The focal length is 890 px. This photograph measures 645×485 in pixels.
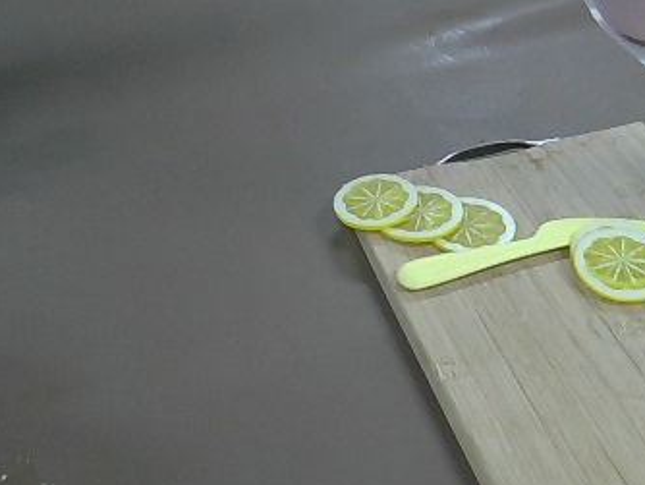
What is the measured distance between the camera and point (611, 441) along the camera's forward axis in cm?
46.2

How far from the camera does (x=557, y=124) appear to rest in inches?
27.98

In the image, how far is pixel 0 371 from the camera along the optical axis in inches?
20.99

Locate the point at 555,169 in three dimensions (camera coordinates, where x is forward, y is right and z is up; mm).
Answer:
(638, 164, 51)

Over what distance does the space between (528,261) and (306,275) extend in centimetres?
14.3

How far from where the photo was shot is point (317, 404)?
0.507 meters

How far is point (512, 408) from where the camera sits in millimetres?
479

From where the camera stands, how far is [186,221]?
63.7 centimetres

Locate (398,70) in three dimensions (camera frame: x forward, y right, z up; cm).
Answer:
(78.4, 6.6, 14.8)

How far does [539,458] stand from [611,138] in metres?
0.298

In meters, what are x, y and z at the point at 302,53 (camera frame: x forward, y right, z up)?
(0.814, -0.018, 0.170)

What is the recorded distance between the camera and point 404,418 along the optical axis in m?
0.498

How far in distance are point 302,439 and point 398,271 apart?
0.126 meters

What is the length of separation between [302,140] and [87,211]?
176 millimetres

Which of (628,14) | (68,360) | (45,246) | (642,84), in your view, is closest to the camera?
(68,360)

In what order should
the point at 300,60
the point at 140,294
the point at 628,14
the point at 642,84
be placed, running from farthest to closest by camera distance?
the point at 628,14, the point at 300,60, the point at 642,84, the point at 140,294

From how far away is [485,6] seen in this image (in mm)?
864

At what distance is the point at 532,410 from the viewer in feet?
1.571

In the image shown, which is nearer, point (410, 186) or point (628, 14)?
point (410, 186)

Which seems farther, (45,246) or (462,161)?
(462,161)

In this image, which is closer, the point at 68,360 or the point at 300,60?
the point at 68,360

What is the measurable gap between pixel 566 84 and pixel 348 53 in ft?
0.629

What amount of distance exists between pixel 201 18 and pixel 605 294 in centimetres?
50.4
